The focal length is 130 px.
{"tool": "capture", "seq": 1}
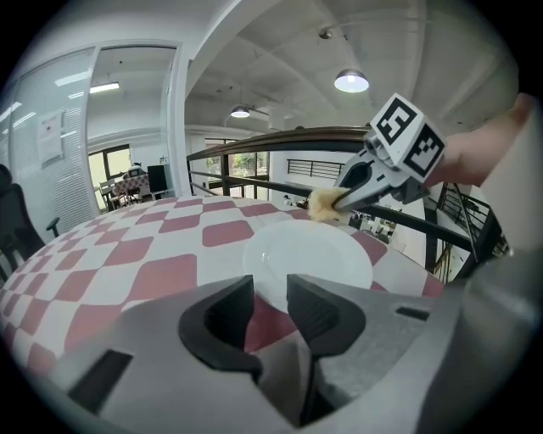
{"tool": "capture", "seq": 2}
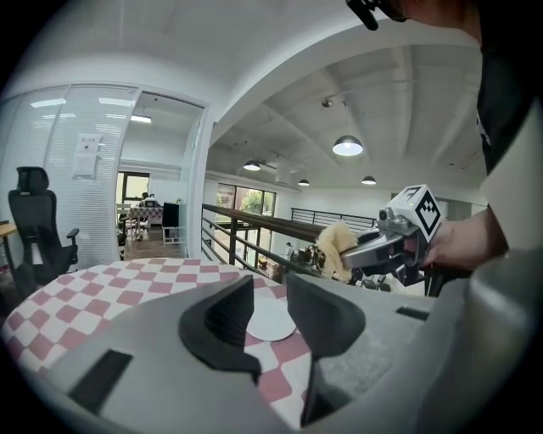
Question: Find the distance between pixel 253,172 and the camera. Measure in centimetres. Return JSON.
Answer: {"value_cm": 537.8}

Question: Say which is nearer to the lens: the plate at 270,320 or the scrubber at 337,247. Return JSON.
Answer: {"value": "scrubber"}

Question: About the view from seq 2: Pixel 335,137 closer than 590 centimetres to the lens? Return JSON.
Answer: {"value": true}

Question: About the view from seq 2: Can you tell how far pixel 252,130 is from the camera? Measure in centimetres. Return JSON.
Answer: {"value_cm": 354.9}

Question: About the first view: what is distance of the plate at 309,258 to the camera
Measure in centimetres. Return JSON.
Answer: {"value_cm": 14.6}

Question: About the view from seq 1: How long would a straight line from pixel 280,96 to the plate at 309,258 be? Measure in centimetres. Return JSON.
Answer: {"value_cm": 543.0}

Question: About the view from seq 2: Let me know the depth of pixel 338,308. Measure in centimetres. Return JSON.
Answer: {"value_cm": 5.7}

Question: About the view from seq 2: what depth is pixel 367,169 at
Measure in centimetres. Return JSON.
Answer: {"value_cm": 445.9}

